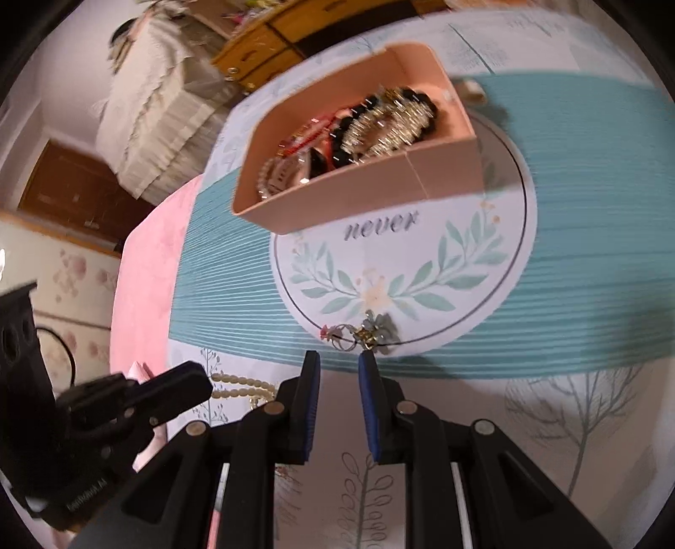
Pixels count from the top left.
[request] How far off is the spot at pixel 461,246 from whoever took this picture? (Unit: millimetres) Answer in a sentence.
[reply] The z-distance from the camera to the spot at pixel 461,246 is 132 millimetres.
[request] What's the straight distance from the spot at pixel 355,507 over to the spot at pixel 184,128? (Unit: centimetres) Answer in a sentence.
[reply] Taking depth into account, the spot at pixel 355,507 and the spot at pixel 184,128 are 156.8 centimetres apart.
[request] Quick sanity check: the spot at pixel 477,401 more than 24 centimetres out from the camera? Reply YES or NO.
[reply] NO
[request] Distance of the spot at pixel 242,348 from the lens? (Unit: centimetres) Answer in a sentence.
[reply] From the viewpoint of this photo, the spot at pixel 242,348 is 21.5 centimetres away.
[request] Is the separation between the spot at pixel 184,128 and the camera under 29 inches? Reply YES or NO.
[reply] NO
